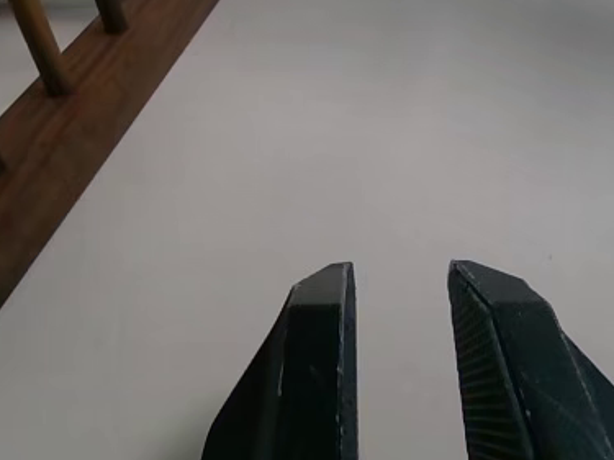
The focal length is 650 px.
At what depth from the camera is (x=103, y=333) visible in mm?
153

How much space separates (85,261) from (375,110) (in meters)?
0.098

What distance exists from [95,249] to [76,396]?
0.146 ft

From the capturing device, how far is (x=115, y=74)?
0.205 m

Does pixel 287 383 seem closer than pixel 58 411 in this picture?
Yes

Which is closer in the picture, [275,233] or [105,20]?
[275,233]

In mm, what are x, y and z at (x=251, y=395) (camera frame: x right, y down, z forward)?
(-6, 18, 72)

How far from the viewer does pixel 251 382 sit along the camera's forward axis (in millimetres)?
74

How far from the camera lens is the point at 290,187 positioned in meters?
0.184

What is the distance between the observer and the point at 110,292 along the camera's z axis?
0.162 meters

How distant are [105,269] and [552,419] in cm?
13.0

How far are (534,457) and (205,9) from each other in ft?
0.769

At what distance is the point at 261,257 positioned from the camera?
0.166 meters

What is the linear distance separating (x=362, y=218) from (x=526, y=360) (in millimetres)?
105

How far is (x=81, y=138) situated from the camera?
188mm

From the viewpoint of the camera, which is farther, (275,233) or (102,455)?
(275,233)

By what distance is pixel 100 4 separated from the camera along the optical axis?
0.212m

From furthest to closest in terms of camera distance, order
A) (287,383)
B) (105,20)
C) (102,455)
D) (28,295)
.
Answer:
(105,20)
(28,295)
(102,455)
(287,383)

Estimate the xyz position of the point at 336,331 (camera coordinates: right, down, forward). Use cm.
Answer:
(0.3, 1.2, 7.5)

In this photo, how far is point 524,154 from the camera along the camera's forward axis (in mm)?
184

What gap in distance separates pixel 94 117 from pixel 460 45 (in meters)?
0.127

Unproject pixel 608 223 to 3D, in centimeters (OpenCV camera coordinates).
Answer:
(7.7, -0.2, 16.3)

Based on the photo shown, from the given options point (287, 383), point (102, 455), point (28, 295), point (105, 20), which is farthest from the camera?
point (105, 20)
